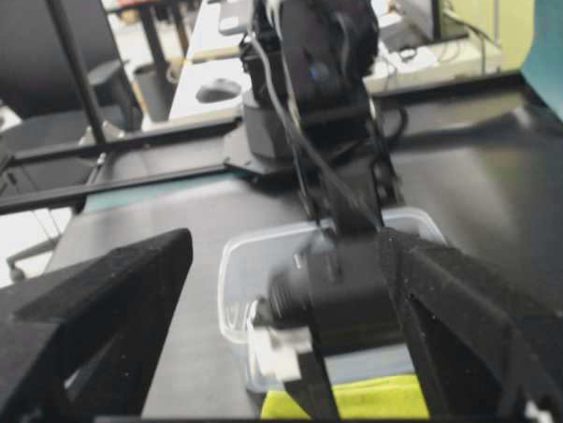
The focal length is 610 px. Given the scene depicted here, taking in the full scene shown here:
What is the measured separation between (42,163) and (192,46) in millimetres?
610

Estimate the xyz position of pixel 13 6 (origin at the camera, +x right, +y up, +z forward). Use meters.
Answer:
(-0.748, 0.573, 1.692)

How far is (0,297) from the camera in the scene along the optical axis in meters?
0.096

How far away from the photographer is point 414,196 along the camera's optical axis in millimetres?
719

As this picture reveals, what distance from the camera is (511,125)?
811 millimetres

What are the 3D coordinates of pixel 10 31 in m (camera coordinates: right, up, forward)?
(-0.772, 0.514, 1.728)

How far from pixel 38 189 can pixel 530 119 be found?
2.489 ft

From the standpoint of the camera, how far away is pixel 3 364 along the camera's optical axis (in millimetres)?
79

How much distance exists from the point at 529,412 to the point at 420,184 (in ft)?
2.213

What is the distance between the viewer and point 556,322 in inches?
3.28

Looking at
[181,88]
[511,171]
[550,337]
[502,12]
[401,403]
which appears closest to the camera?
[550,337]

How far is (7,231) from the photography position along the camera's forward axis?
1.929 metres

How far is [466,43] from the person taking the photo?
1230 mm

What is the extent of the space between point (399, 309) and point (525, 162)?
2.174ft

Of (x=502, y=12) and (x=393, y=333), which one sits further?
(x=502, y=12)

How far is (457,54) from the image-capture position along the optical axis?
46.88 inches

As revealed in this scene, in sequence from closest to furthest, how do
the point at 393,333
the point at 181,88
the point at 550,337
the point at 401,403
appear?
the point at 550,337 < the point at 393,333 < the point at 401,403 < the point at 181,88

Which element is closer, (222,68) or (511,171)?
(511,171)

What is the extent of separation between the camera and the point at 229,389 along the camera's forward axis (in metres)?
0.534

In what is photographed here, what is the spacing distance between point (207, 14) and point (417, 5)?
74.6 cm

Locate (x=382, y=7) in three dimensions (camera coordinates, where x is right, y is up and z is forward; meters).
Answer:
(0.245, 0.497, 1.494)

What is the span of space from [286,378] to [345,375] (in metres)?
0.175

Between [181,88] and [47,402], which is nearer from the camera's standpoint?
[47,402]
